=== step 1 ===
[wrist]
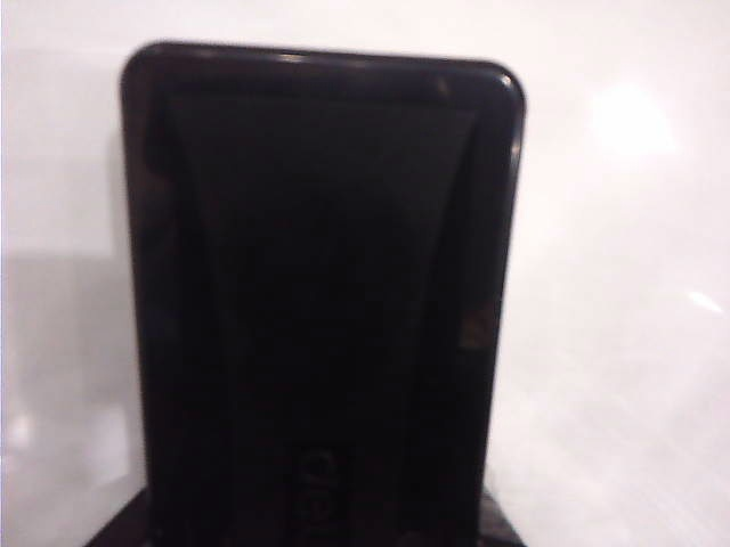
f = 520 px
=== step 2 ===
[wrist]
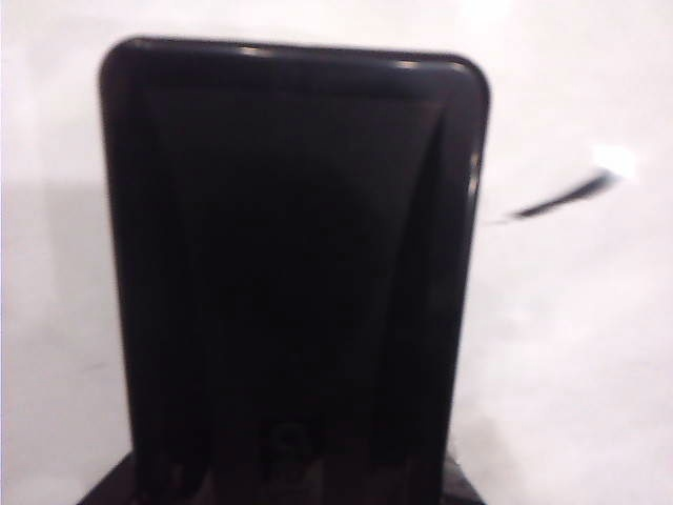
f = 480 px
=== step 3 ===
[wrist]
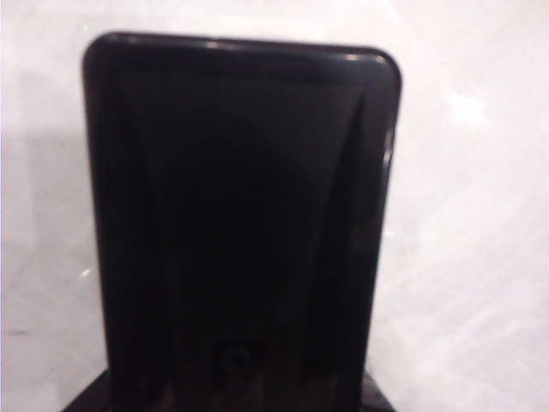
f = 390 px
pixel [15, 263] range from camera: 105mm
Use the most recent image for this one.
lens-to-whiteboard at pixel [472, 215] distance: 103mm
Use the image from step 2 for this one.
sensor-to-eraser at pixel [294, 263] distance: 66mm
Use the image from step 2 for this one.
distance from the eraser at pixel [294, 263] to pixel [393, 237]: 14mm
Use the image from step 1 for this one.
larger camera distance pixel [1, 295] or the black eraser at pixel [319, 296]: pixel [1, 295]
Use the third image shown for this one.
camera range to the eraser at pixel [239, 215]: 66mm
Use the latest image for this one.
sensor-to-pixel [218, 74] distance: 60mm
